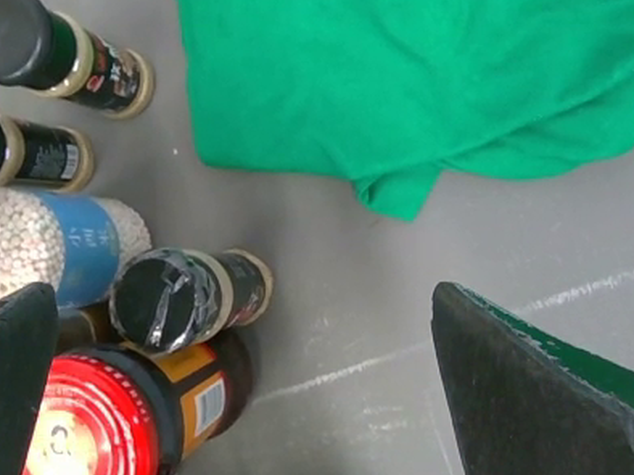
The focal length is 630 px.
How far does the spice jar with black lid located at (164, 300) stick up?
about 10.8 cm
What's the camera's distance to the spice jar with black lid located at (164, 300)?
about 24.2 cm
